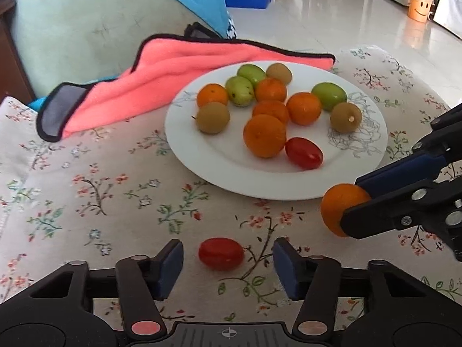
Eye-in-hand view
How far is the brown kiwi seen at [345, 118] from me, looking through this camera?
Around 22.7 cm.
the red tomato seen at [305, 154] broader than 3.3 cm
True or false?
False.
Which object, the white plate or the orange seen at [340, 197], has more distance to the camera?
The white plate.
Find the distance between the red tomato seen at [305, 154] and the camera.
Around 20.7 cm.
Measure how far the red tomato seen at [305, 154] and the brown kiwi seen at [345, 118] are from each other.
Around 5.8 cm.
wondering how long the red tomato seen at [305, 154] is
Around 3.1 cm.
